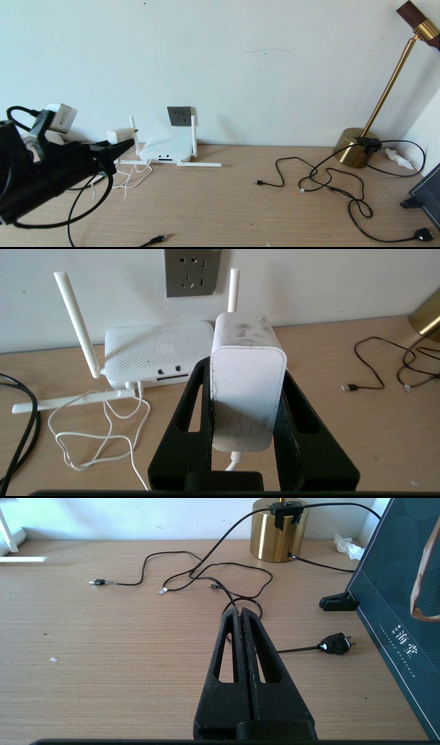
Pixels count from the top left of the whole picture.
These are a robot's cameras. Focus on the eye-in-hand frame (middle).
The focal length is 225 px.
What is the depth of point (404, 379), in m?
0.509
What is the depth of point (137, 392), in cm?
39.1
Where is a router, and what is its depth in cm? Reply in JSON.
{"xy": [158, 348], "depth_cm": 41.5}
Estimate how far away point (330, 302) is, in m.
0.530
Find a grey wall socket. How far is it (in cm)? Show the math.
Location: (193, 271)
Opposite edges: (165, 273), (218, 273)
Size in the image = 218 − 165 = 53 px
Physical size ≈ 8.8 cm
Depth = focal length × physical size / size in the image = 225 × 8.8 / 53 = 37.4 cm
